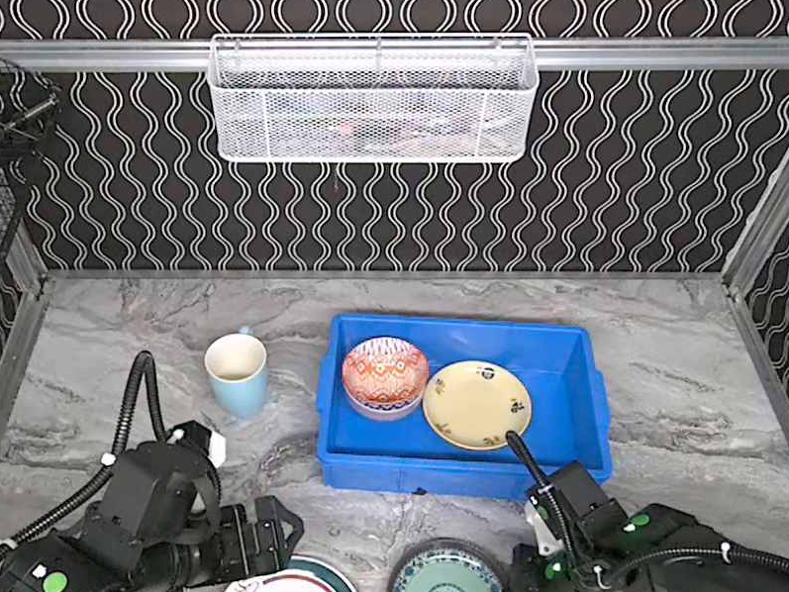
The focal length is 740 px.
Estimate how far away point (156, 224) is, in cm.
120.3
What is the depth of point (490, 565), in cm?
89.4
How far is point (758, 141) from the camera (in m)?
1.067
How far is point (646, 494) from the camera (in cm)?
97.9
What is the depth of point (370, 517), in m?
0.958
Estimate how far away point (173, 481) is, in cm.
55.1
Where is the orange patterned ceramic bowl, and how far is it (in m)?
(380, 372), 1.046 m
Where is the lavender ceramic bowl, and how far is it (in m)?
(372, 412), 0.978 m
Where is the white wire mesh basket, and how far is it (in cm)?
(393, 83), 60.4 cm
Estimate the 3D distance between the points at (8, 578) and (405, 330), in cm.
65.1
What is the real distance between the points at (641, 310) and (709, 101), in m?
0.324
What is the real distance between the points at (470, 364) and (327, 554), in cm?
34.8
